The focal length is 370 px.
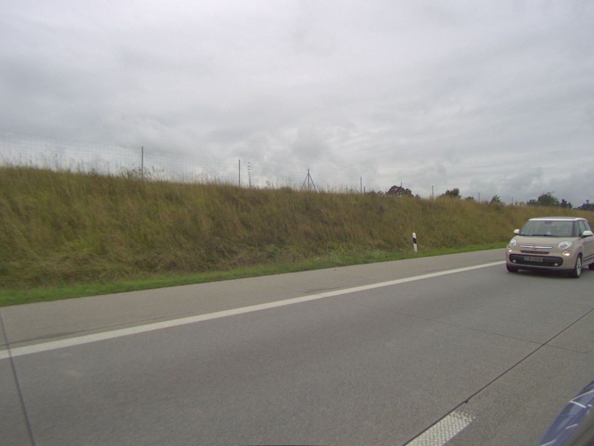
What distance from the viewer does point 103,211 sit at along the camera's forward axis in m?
12.4

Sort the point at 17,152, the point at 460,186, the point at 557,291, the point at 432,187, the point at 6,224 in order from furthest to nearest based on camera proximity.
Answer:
1. the point at 460,186
2. the point at 432,187
3. the point at 17,152
4. the point at 6,224
5. the point at 557,291

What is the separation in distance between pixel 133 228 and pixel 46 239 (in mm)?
2620

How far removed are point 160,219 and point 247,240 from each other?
349cm

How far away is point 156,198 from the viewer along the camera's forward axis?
581 inches

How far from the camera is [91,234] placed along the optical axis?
37.7 ft

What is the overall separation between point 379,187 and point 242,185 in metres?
12.2

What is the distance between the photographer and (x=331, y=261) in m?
12.7

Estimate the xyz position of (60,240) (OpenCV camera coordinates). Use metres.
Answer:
(-7.09, 0.50, 10.86)

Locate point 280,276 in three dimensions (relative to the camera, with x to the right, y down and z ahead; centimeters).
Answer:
(-44, 136, 968)

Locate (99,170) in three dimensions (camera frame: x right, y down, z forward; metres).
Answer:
(-8.13, -2.09, 14.93)

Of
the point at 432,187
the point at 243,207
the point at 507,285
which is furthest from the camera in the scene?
the point at 432,187

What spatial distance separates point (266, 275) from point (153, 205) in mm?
6533

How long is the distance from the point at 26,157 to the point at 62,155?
122cm

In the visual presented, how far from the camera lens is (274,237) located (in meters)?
16.1

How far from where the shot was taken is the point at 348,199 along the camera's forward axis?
2266 centimetres

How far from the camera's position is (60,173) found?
43.4 ft

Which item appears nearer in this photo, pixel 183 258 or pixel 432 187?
pixel 183 258

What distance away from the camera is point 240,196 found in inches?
690

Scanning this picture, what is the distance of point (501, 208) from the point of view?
38.2 metres

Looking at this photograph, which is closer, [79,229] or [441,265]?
[79,229]

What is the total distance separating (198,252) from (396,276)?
6.86m

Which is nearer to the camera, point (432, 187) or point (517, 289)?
point (517, 289)
